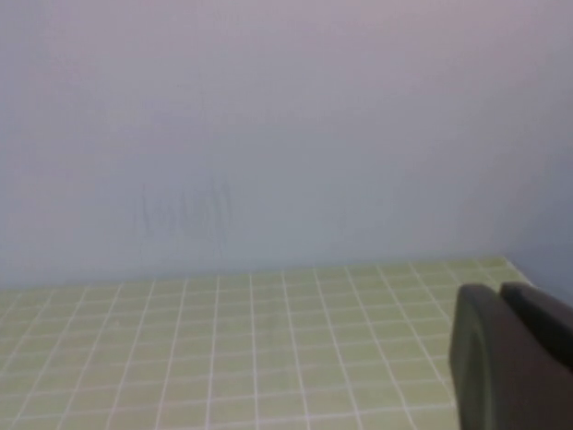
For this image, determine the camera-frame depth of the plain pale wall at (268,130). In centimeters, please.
Roughly 75.8 centimeters.
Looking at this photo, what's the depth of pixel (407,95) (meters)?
Roughly 0.752 meters.
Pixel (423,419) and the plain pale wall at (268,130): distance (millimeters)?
Roughly 410 millimeters.
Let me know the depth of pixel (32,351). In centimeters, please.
Roughly 69.9 centimeters.
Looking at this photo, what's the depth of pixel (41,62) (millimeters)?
Roughly 699 millimeters.
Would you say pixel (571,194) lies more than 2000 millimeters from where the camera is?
No.
